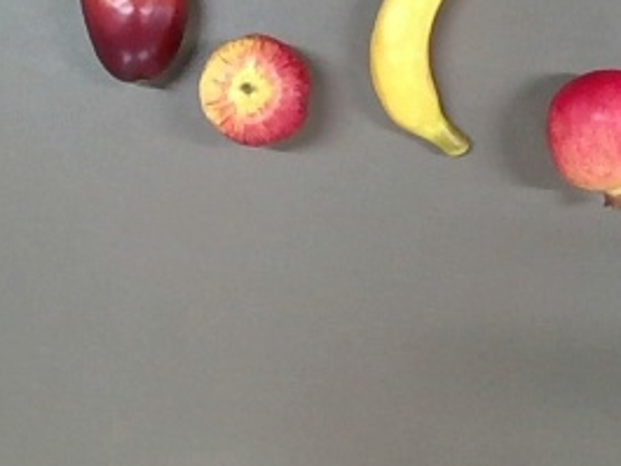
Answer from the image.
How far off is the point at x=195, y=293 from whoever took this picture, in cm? I'd estimate 65.3 cm.
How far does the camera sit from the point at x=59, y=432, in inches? Estimated at 26.7 in.
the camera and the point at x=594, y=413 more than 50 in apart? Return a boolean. False
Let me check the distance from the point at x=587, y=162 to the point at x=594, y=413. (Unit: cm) My estimate is 19.5 cm.
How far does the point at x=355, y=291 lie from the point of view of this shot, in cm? About 64.3 cm.
